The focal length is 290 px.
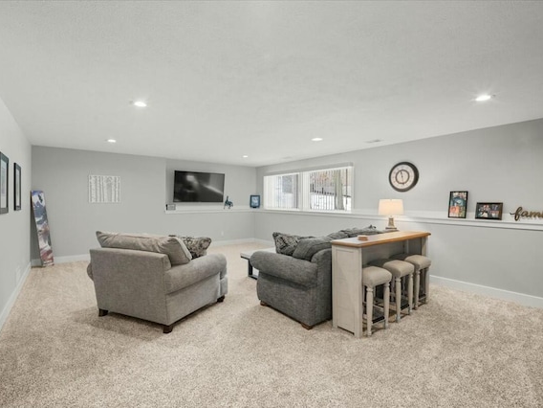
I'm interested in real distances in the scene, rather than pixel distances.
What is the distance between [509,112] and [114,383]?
4.61 m

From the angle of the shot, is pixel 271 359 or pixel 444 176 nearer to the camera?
pixel 271 359

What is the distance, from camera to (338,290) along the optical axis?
2801mm

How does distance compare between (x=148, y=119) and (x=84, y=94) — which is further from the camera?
(x=148, y=119)

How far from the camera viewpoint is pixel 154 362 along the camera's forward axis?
222 centimetres

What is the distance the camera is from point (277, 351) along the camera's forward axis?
94.0 inches

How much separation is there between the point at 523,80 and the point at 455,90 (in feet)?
1.57

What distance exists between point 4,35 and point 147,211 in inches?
199

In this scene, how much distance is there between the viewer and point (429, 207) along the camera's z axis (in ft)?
14.9

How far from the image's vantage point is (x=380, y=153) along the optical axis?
17.2ft

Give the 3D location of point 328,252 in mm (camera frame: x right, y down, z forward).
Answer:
(569, 484, 2865)

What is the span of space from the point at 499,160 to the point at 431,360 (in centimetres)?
298

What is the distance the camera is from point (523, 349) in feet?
8.19

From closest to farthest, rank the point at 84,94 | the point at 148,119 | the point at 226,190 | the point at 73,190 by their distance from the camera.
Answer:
1. the point at 84,94
2. the point at 148,119
3. the point at 73,190
4. the point at 226,190

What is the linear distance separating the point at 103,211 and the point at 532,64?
6.80 meters

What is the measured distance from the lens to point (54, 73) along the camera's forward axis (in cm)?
229

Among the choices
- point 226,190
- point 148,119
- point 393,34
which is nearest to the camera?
point 393,34

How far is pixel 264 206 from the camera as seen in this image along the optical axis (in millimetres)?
8249

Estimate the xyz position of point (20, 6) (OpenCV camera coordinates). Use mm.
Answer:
(-1329, -1045, 1507)

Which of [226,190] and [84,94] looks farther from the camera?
[226,190]

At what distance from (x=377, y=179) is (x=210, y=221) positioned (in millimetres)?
4305

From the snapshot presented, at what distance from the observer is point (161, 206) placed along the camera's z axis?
22.0 feet

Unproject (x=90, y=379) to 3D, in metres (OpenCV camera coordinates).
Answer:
(-1.27, 1.23, 2.00)
